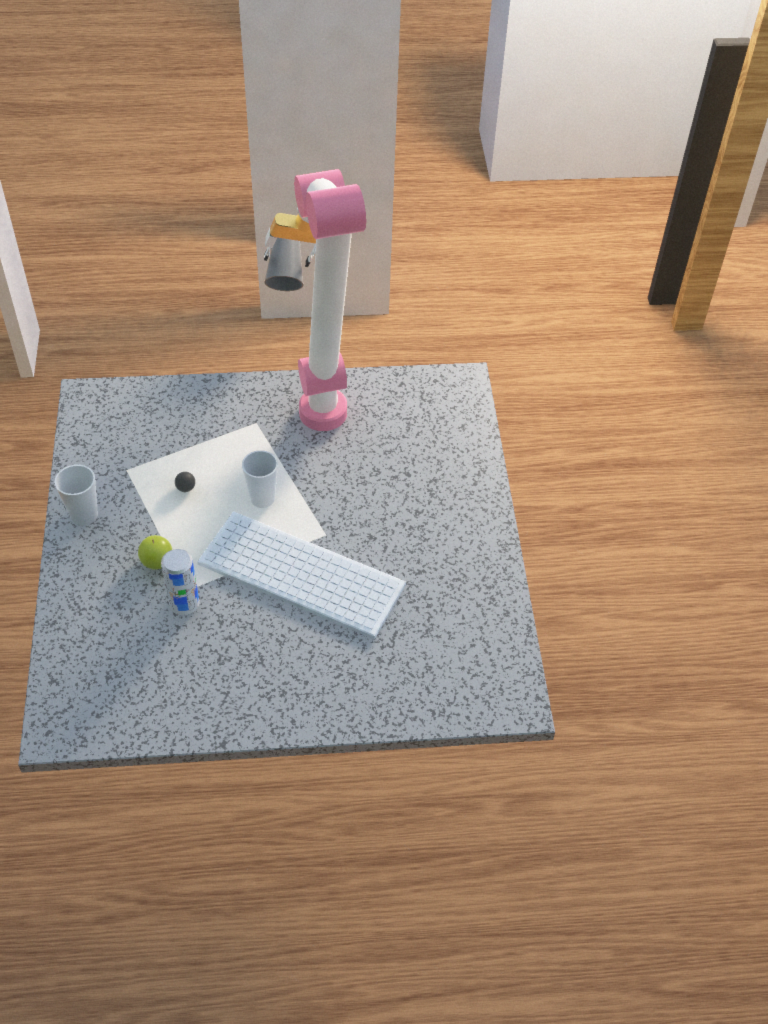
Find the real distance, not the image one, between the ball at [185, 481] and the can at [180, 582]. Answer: 0.29 meters
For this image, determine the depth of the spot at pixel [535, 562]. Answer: 3.28 meters
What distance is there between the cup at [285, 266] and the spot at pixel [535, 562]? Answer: 1.16 meters
